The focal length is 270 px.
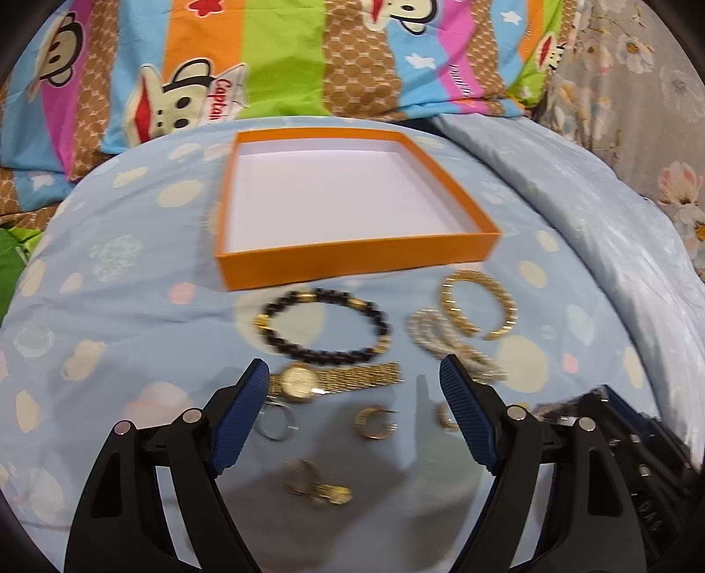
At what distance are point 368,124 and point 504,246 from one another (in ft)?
0.962

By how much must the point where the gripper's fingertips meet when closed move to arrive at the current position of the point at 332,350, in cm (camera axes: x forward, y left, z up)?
(1.6, 1.1, 0.0)

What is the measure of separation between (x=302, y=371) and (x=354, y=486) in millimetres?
65

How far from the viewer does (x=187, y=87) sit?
0.914ft

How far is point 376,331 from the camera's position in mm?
157

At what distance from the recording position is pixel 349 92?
0.374 metres

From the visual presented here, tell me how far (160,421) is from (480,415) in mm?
147

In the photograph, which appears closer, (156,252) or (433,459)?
(433,459)

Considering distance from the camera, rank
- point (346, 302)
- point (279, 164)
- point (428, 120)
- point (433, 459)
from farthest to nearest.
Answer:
1. point (428, 120)
2. point (279, 164)
3. point (346, 302)
4. point (433, 459)

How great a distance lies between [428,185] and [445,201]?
0.113 ft

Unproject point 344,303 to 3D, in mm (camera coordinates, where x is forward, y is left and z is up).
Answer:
(165, 5, -11)

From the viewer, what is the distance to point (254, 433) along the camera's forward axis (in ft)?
0.370

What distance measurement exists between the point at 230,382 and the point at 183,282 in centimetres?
7.9

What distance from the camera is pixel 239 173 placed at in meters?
0.245

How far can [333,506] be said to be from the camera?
9.6cm

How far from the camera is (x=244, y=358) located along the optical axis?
13.6cm

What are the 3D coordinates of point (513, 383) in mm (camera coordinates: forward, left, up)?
(146, -105, -63)

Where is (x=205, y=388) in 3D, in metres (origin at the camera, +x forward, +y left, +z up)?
(0.121, 0.077, -0.054)

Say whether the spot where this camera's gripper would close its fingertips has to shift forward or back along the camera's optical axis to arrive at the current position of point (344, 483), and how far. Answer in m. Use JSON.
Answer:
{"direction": "back", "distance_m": 0.027}

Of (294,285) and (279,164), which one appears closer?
(294,285)

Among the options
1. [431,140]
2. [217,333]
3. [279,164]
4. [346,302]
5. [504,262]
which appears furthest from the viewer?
[431,140]

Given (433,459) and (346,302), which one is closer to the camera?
(433,459)

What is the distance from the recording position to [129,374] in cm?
11.2

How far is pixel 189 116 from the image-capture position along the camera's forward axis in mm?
308

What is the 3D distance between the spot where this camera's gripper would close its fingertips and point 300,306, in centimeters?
4.9

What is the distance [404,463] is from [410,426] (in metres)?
0.021

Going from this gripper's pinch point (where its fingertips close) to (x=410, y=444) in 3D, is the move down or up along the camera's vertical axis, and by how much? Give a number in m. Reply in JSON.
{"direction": "down", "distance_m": 0.046}
